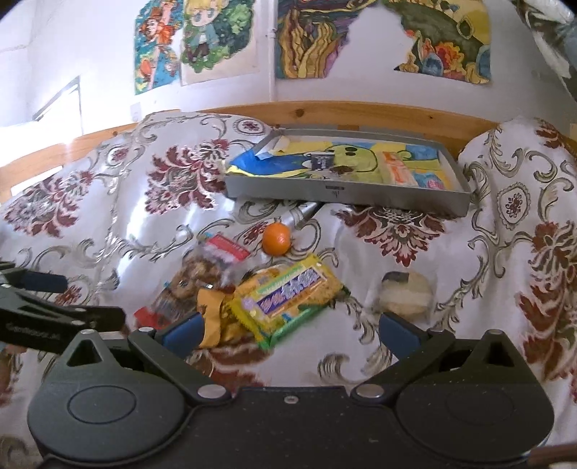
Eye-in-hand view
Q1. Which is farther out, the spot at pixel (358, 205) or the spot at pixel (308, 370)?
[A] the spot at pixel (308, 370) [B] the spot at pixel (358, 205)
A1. B

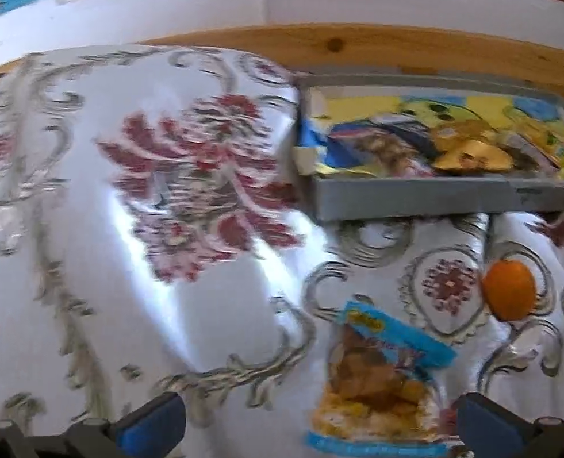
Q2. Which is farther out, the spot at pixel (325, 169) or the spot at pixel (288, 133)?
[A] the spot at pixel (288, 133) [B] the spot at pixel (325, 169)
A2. A

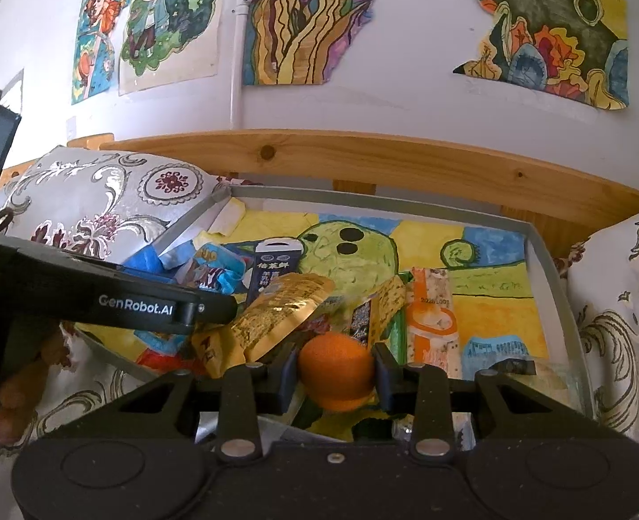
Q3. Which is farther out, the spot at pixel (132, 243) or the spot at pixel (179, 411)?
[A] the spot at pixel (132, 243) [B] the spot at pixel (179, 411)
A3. A

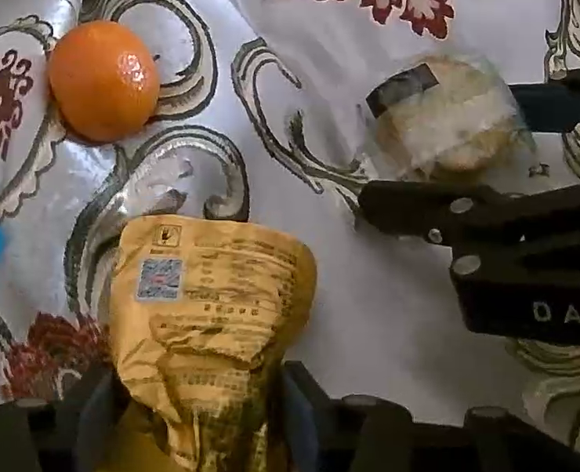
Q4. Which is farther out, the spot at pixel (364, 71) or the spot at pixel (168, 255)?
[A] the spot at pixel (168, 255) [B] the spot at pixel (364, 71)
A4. B

